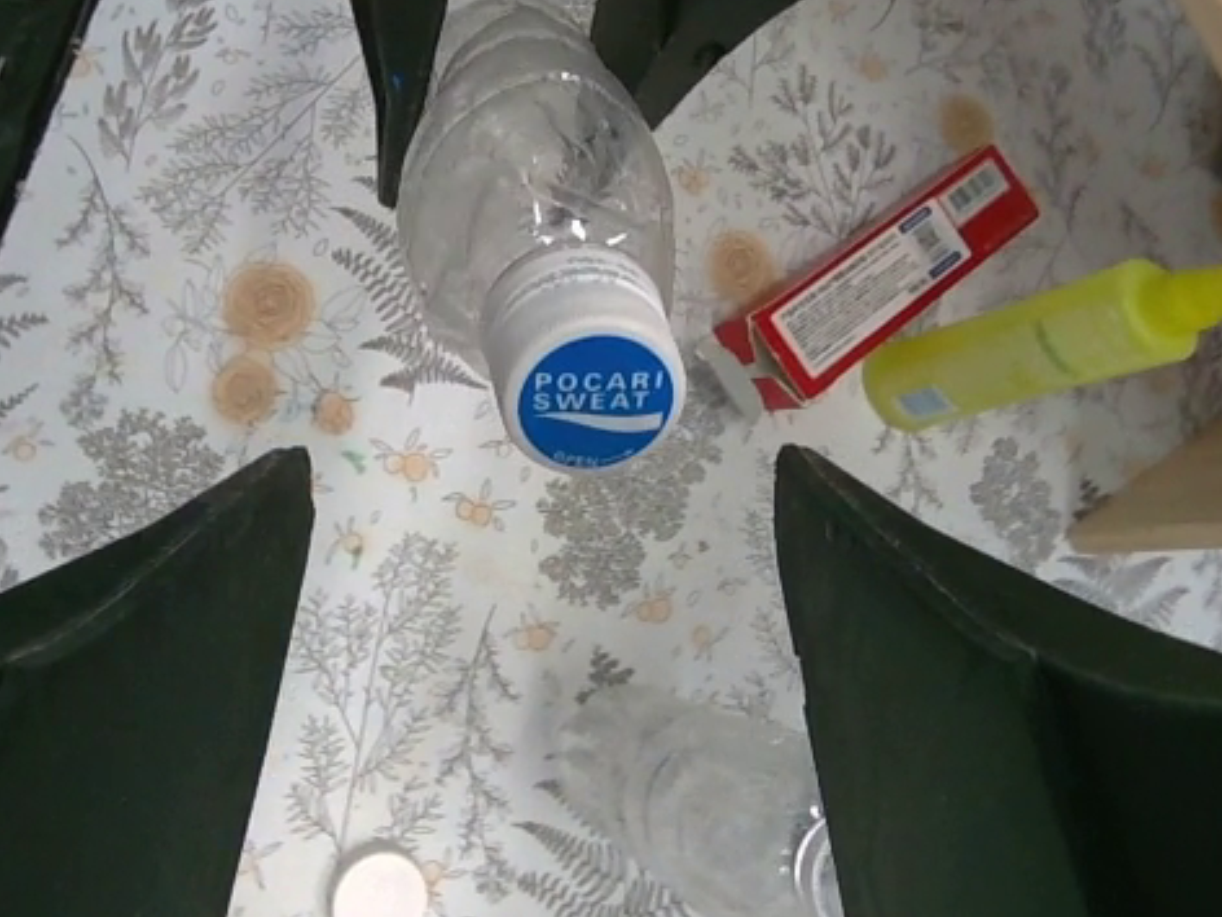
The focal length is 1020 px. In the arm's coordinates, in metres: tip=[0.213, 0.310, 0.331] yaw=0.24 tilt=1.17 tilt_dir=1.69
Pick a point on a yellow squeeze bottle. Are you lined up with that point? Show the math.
Yellow squeeze bottle: at (1132, 317)
Going straight down, the gripper lands at: (522, 482)
Offset right in the picture ≈ 0.272 m
Offset up in the picture ≈ 0.093 m
Picture right, in the arm's axes = (cos(yaw), sin(yaw)) = (cos(0.24), sin(0.24)) = (0.971, 0.238)
Picture up, in the arm's axes = (-sin(yaw), cos(yaw)) = (-0.238, 0.971)
Move = offset right × picture right + offset up × picture up = 0.272 × (0.971, 0.238) + 0.093 × (-0.238, 0.971) = (0.242, 0.155) m
Target = tip + move = (0.213, 0.310) + (0.242, 0.155) = (0.455, 0.465) m
Distance to move = √(0.242² + 0.155²) = 0.287 m
Lined up (within 0.02 m)? 0.287 ≥ 0.02, so no
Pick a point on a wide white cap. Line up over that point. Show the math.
Wide white cap: at (581, 350)
Going straight down, the gripper lands at: (522, 482)
Offset right in the picture ≈ 0.005 m
Offset up in the picture ≈ 0.018 m
Picture right, in the arm's axes = (cos(yaw), sin(yaw)) = (cos(0.24), sin(0.24)) = (0.971, 0.238)
Picture up, in the arm's axes = (-sin(yaw), cos(yaw)) = (-0.238, 0.971)
Move = offset right × picture right + offset up × picture up = 0.005 × (0.971, 0.238) + 0.018 × (-0.238, 0.971) = (0.001, 0.019) m
Target = tip + move = (0.213, 0.310) + (0.001, 0.019) = (0.214, 0.329) m
Distance to move = √(0.001² + 0.019²) = 0.019 m
Already lined up (within 0.02 m)? 0.019 < 0.02, so yes
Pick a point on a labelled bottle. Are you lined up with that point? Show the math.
Labelled bottle: at (534, 187)
Going straight down, the gripper lands at: (522, 482)
Offset right in the picture ≈ 0.003 m
Offset up in the picture ≈ 0.053 m
Picture right, in the arm's axes = (cos(yaw), sin(yaw)) = (cos(0.24), sin(0.24)) = (0.971, 0.238)
Picture up, in the arm's axes = (-sin(yaw), cos(yaw)) = (-0.238, 0.971)
Move = offset right × picture right + offset up × picture up = 0.003 × (0.971, 0.238) + 0.053 × (-0.238, 0.971) = (-0.010, 0.052) m
Target = tip + move = (0.213, 0.310) + (-0.010, 0.052) = (0.203, 0.362) m
Distance to move = √((-0.010)² + 0.052²) = 0.053 m
Lined up (within 0.02 m)? 0.053 ≥ 0.02, so no
